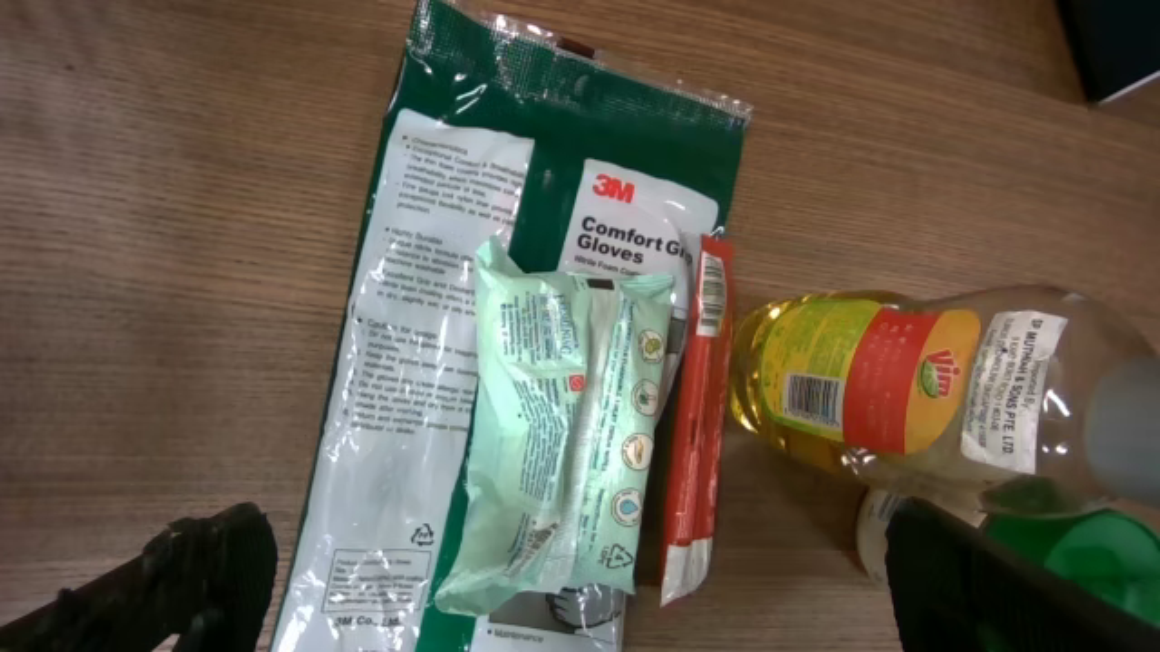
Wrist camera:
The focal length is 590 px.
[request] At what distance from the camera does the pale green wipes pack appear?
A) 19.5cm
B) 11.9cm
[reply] A
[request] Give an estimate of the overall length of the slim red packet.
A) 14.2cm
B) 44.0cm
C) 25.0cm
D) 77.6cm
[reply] A
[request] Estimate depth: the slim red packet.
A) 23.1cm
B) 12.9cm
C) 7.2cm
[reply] A
